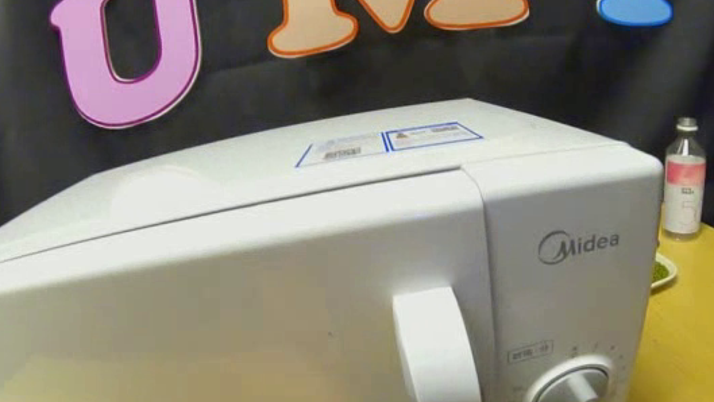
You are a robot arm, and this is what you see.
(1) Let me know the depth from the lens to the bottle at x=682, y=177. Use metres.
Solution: Approximately 0.44 metres
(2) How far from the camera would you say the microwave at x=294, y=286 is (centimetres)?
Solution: Approximately 14 centimetres
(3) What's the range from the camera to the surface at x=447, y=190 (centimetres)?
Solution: Approximately 13 centimetres
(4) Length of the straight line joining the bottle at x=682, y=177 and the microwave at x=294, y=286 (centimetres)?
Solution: Approximately 53 centimetres
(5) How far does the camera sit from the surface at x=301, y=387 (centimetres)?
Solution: Approximately 15 centimetres
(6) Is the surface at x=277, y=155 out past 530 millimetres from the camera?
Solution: No
